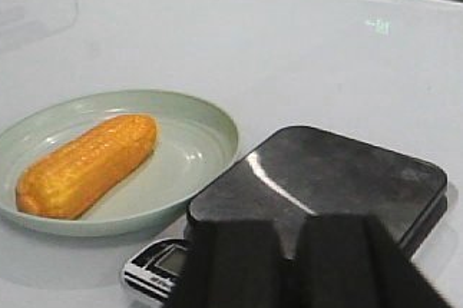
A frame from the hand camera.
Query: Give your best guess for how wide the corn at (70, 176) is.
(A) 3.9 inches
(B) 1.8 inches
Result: B
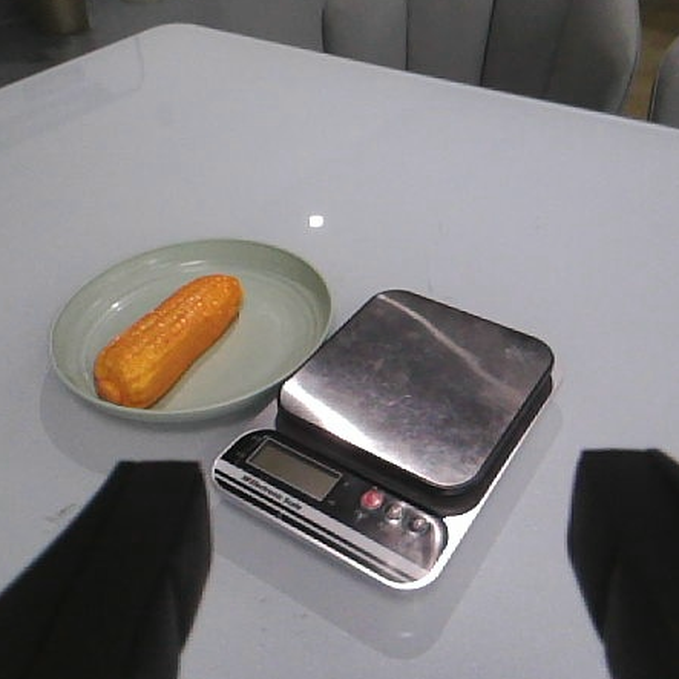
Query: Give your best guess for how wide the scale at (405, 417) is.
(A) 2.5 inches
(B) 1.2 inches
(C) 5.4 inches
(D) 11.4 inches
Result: C
